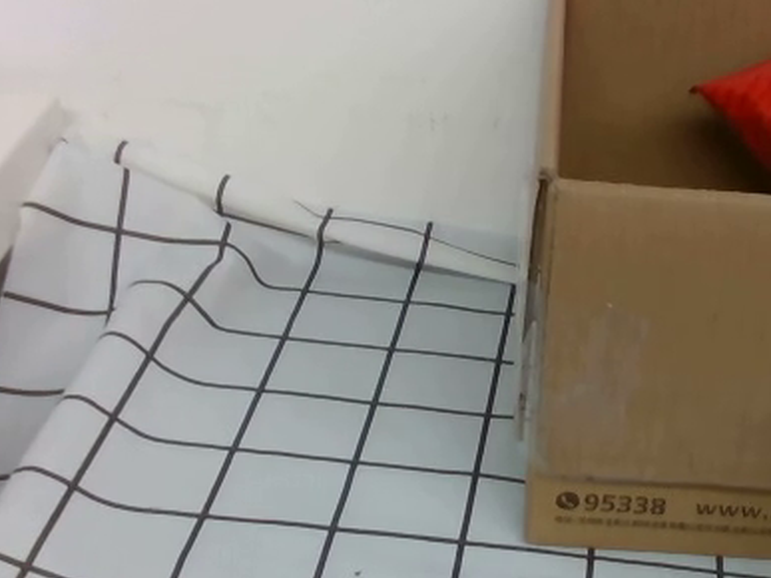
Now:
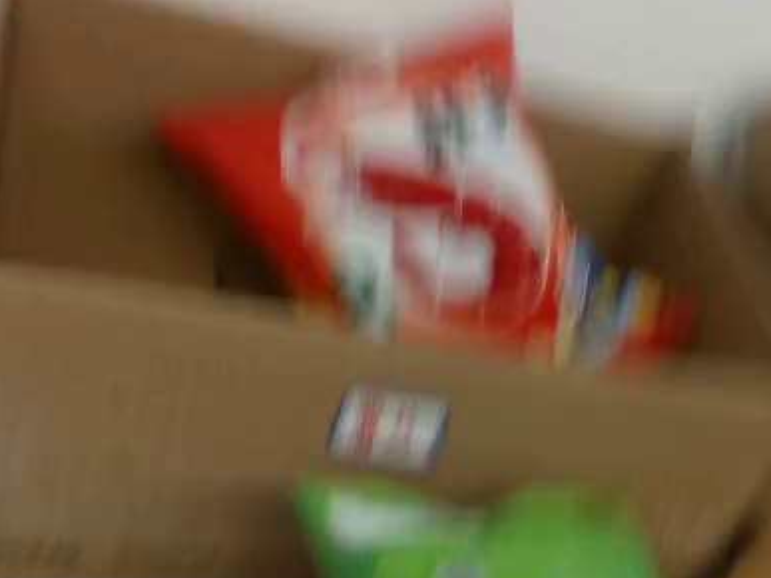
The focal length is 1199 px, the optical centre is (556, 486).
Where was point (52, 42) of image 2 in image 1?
[604, 40]
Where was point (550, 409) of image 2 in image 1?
out of view
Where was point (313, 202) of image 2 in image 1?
out of view
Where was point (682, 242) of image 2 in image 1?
out of view
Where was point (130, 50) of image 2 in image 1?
[673, 34]
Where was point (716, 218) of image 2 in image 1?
out of view
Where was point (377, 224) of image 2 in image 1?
out of view
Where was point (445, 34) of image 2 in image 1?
out of view
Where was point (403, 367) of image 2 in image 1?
out of view
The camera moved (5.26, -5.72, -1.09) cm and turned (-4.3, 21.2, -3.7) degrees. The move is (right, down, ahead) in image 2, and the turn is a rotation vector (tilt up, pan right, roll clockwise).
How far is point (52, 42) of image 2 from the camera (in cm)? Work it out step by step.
In image 1: (604, 40)
Lens distortion: small
Corrected for the turn = (604, 40) rotated by (4.3, -21.2, 3.7) degrees = (175, -104)
Disparity in y = -104 - 42 = -146 px
Pixels from centre = -104 - 486 = -590 px
Depth = (focal length × move down - pixels from centre × move ahead) / disparity = (1199 × (-5.72) - (-590) × (-1.09)) / (-146) = (-6858.28 - 643.1) / (-146) = -7501.38 / (-146) = 51.4 cm
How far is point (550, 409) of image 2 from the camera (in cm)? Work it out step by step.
In image 1: out of view, so can't triangulate
Depth by eye ≈ 42.1 cm
